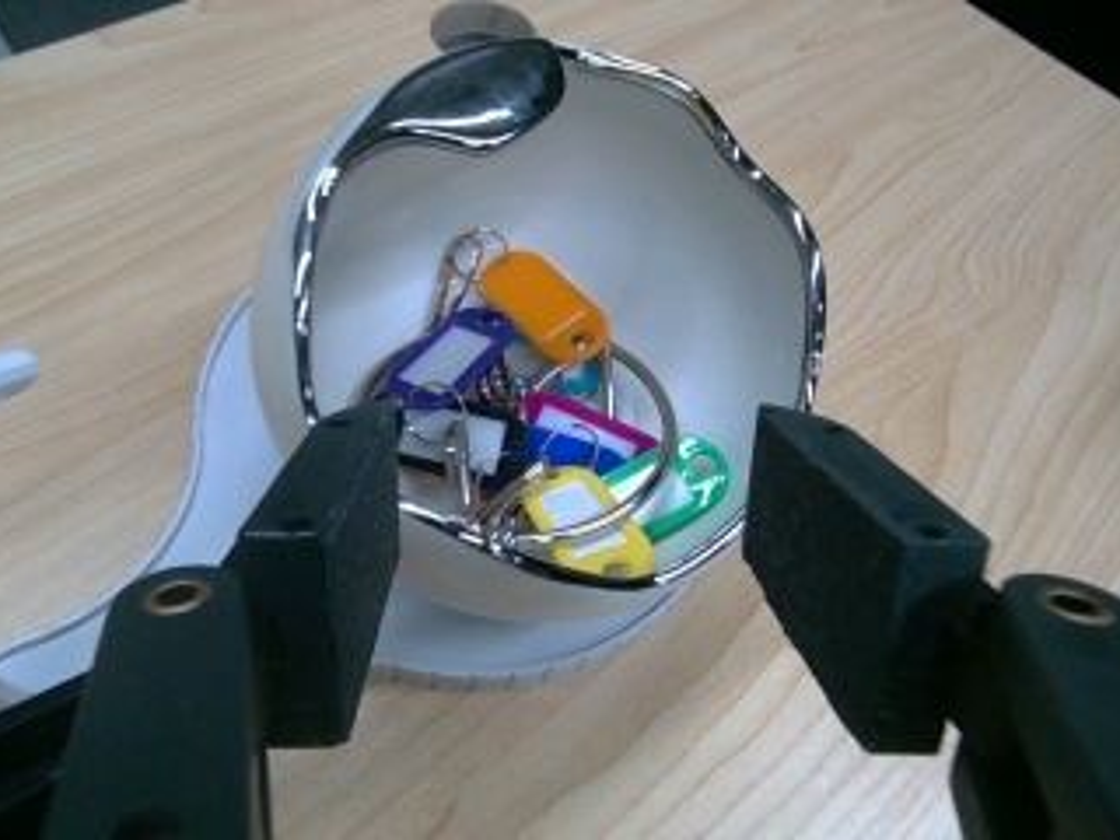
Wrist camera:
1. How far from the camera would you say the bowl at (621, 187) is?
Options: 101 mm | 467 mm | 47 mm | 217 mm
217 mm
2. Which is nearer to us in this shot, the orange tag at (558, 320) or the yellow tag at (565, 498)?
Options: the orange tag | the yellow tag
the yellow tag
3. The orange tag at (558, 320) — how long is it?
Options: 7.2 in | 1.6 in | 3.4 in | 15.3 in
1.6 in
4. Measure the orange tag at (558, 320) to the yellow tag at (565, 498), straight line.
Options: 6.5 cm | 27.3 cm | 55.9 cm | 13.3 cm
6.5 cm
